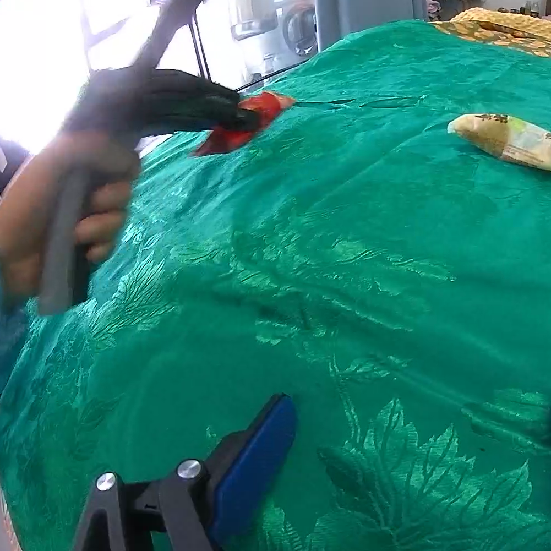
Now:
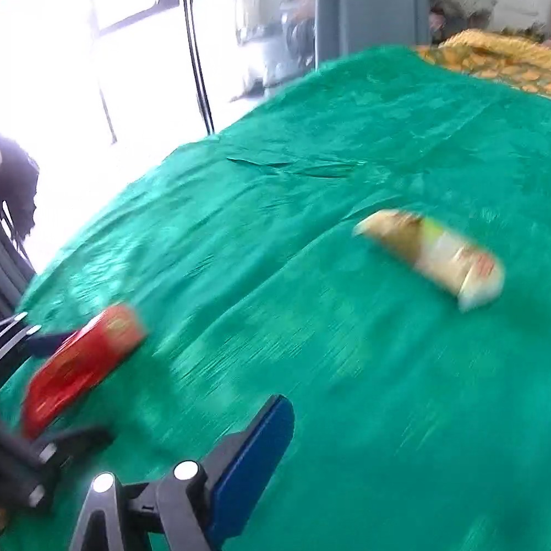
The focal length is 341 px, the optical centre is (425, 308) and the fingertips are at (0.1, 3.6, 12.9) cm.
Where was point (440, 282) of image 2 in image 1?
[531, 159]
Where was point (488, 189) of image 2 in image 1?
[536, 115]
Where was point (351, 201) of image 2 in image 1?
[425, 120]
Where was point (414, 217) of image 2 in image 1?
[499, 116]
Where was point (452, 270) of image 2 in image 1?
[542, 147]
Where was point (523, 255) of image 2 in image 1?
out of view
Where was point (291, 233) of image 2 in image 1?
[377, 140]
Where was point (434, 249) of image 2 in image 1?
[521, 136]
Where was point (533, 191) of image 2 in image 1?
out of view
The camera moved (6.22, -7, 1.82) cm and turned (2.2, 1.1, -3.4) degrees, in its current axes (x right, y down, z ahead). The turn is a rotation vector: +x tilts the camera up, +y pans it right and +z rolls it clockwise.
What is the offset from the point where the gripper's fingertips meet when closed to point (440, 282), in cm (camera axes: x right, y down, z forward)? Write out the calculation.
In image 1: (531, 159)
Lens distortion: too large to triangulate
Depth: about 19.8 cm
Right of the camera = (x - centre x) * depth / focal length = (440 - 425) * 19.8 / 341 = 0.9 cm
Down from the camera = (y - centre y) * depth / focal length = (282 - 308) * 19.8 / 341 = -1.5 cm
Offset = (right, down, depth) - fingertips = (0.9, -1.5, 19.8) - (0.1, 3.6, 12.9) = (0.8, -5.1, 6.9) cm
Is that point where the fingertips would close? no
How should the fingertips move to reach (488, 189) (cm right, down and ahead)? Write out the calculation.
In image 1: (536, 115)
Lens distortion: too large to triangulate
Depth: about 27.1 cm
Right of the camera: about 5.3 cm
Down from the camera: about -10.1 cm
Offset = (right, down, depth) - fingertips = (5.3, -10.1, 27.1) - (0.1, 3.6, 12.9) = (5.2, -13.7, 14.2) cm
Is that point where the fingertips would close? no
